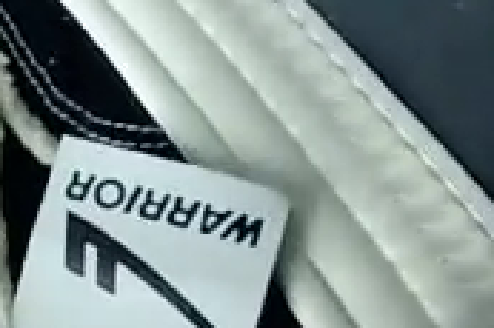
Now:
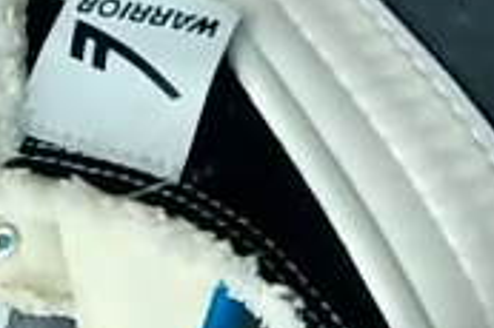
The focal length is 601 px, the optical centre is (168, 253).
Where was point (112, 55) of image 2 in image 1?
[123, 271]
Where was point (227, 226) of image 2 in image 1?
out of view
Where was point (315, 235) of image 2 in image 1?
out of view
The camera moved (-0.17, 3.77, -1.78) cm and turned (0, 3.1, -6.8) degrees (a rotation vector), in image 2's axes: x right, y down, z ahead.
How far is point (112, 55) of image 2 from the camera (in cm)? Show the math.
In image 1: (123, 271)
Lens distortion: too large to triangulate
Depth by eye ≈ 10.1 cm
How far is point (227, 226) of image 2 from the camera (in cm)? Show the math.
In image 1: out of view, so can't triangulate
Depth by eye ≈ 9.2 cm
